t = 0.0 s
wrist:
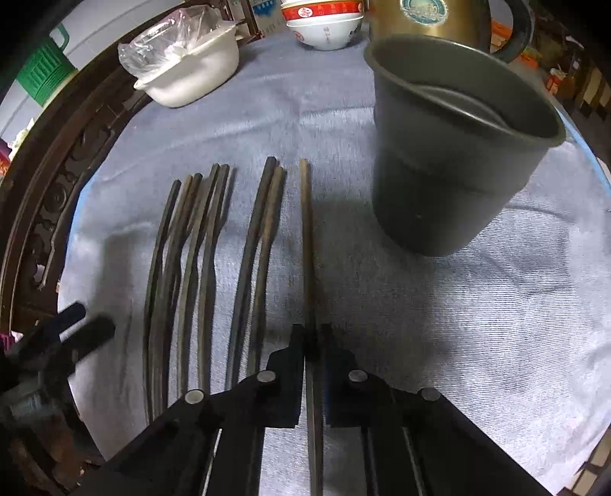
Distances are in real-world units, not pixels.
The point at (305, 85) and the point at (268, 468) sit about 351 millimetres from each other.
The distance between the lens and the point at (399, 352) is 117 millimetres.
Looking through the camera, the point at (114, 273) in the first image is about 182 millimetres away.
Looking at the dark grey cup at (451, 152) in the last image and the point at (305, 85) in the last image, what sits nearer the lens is the dark grey cup at (451, 152) in the last image.
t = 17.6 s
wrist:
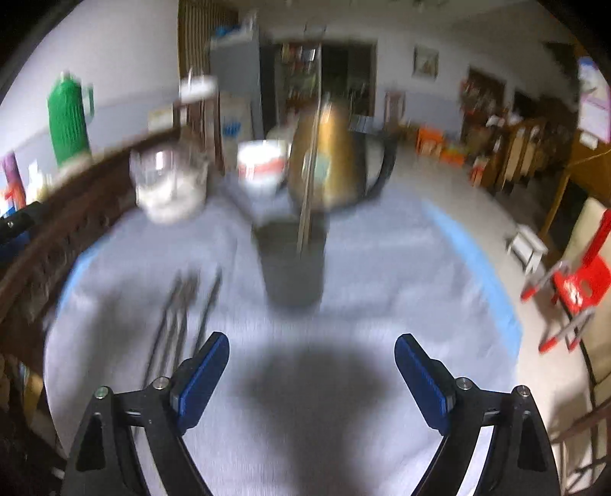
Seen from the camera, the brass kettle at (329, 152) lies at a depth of 379 millimetres.
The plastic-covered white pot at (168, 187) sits 389 millimetres from the camera.
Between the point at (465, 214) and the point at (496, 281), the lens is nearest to the point at (496, 281).
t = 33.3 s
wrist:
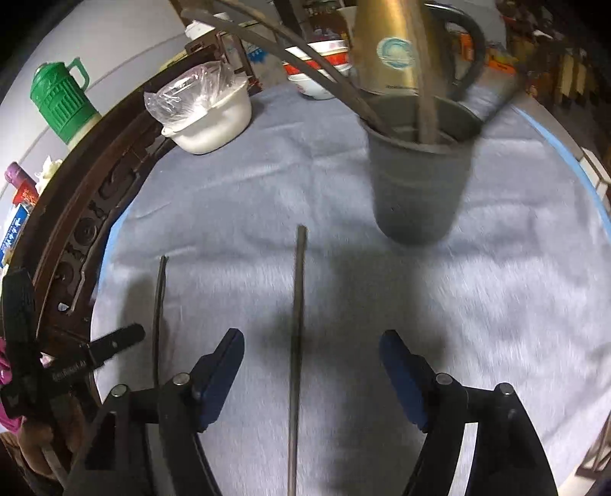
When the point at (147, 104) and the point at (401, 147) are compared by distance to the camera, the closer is the point at (401, 147).
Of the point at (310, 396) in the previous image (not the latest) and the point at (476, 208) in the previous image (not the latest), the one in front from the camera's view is the point at (310, 396) in the previous image (not the latest).
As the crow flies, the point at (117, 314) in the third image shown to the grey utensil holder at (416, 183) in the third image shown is 385 millimetres.
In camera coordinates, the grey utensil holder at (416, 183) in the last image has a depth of 121 millimetres.
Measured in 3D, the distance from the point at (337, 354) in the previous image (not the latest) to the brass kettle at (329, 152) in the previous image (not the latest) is 328 millimetres.
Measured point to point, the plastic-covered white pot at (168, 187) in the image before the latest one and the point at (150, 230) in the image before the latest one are 122 millimetres apart.
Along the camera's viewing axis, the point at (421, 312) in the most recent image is 156 millimetres out.
